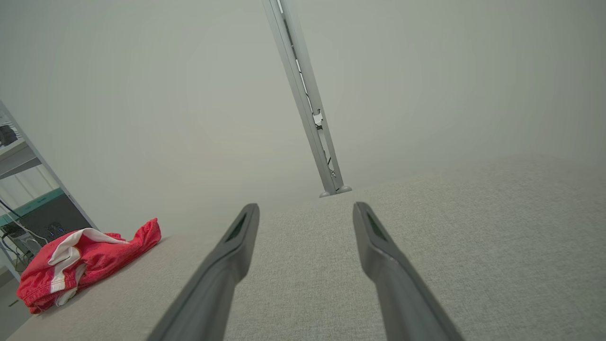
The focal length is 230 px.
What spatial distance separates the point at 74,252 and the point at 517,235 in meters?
0.679

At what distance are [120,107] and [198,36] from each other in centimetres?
34.7

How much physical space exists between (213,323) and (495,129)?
797 millimetres

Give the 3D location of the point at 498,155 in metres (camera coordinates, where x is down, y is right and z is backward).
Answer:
(-0.039, 0.558, -0.643)

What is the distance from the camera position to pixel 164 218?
87.0 centimetres

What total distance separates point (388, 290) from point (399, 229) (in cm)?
26.0

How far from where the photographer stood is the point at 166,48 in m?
0.636

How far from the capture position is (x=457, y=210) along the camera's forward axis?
0.306m

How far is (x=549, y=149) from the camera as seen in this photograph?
614mm

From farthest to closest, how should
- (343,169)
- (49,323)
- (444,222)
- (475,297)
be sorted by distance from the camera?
(343,169), (49,323), (444,222), (475,297)

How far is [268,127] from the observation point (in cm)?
69.6

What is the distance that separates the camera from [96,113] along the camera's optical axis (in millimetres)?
732

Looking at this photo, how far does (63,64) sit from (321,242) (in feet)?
3.034

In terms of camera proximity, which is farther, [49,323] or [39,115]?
[39,115]

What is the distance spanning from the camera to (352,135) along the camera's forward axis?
685mm

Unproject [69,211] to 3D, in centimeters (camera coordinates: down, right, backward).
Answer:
(24.7, -134.5, -131.3)

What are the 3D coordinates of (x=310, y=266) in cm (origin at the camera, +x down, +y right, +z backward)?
(12.1, 1.2, -29.1)

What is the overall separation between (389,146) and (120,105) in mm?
827

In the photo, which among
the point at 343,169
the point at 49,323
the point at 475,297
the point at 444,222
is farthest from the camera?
the point at 343,169

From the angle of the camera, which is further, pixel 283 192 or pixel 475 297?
pixel 283 192

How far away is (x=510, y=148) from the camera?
2.068 feet

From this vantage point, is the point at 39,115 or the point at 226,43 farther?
the point at 39,115

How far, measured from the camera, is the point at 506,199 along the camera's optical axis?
29.8 cm
